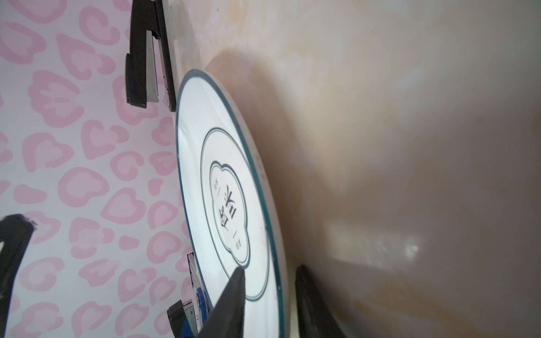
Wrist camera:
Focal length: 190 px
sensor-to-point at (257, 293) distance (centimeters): 13
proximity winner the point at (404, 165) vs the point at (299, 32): point at (404, 165)
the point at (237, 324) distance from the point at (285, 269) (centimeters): 3
